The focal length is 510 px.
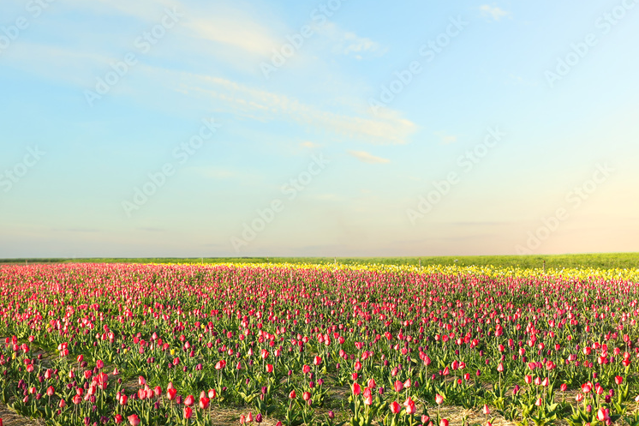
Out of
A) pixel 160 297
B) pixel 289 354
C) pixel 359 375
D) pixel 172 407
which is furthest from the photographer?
pixel 160 297

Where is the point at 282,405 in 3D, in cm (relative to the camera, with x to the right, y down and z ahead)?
(-47, 250, 666)

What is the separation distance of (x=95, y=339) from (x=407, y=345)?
6346mm

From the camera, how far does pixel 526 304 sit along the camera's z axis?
14.0m

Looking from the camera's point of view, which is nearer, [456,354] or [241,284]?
[456,354]

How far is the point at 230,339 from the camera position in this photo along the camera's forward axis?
10.0 meters

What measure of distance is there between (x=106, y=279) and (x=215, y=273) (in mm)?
3944

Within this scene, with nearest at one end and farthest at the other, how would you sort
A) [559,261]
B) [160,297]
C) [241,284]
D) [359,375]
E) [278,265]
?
[359,375] < [160,297] < [241,284] < [278,265] < [559,261]

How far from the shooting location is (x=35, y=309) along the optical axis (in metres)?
13.3

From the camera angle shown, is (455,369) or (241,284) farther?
(241,284)

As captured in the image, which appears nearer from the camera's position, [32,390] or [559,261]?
[32,390]

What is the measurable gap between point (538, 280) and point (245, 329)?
11453mm

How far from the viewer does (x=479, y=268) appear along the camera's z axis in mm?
28626

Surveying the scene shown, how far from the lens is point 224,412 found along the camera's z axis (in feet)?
22.1

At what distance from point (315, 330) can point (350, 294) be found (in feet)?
15.1

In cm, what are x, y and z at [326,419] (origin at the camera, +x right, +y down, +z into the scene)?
(10, 246, 609)

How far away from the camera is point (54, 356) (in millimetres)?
10325

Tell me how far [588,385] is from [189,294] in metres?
12.0

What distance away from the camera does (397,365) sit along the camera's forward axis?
307 inches

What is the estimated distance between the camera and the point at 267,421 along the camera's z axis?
6460 mm

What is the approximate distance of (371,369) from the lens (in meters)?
7.92

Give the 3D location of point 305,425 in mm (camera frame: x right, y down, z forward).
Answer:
(-153, 2481, 5984)

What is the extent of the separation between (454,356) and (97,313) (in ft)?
28.9
